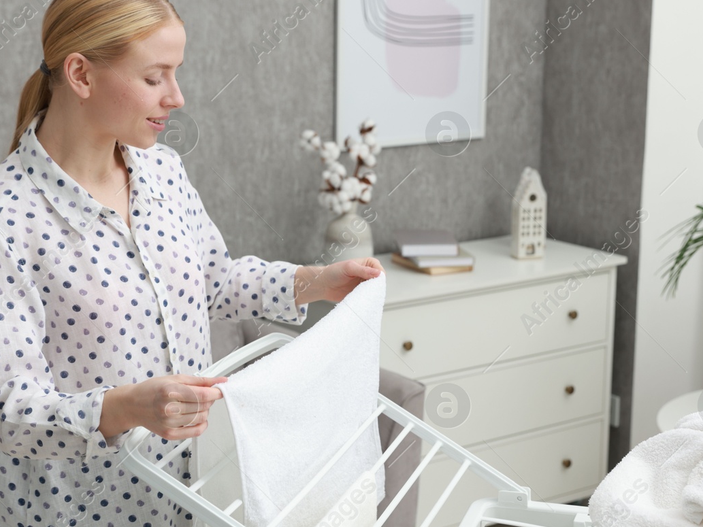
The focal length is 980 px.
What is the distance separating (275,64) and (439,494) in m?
1.27

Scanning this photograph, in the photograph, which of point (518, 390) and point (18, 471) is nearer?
point (18, 471)

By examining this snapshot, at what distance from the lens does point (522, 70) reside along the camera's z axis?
3.21 meters

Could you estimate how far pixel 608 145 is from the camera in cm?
303

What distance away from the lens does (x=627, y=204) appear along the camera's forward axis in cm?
297

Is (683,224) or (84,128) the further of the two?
(683,224)

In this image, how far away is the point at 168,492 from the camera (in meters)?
1.12

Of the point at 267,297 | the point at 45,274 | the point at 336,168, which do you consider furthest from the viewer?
the point at 336,168

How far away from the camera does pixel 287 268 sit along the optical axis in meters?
1.58

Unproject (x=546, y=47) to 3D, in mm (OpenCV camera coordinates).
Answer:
(635, -705, 3221)

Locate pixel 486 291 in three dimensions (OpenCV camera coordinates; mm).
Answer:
(370, 77, 2706)

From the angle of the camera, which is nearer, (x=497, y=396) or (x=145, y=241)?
(x=145, y=241)

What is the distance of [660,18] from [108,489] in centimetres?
215

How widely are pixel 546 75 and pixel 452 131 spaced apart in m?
0.42

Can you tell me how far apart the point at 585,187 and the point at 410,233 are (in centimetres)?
64

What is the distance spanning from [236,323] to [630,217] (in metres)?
1.28

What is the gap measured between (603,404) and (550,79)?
1066 mm

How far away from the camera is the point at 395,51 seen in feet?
9.54

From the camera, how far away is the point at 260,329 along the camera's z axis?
2451 mm

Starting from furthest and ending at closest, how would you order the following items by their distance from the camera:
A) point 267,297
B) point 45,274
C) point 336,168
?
point 336,168
point 267,297
point 45,274

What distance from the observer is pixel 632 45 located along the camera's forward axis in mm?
2893

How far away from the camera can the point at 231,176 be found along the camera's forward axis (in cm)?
273

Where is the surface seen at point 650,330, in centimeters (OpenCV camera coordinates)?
(90, 20, 299)
